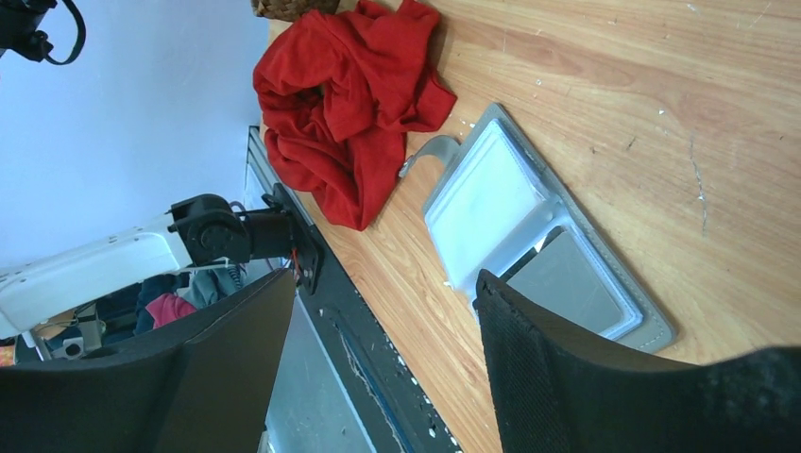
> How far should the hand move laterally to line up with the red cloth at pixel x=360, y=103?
2.5cm to the left
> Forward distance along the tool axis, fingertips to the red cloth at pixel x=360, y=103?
21.5cm
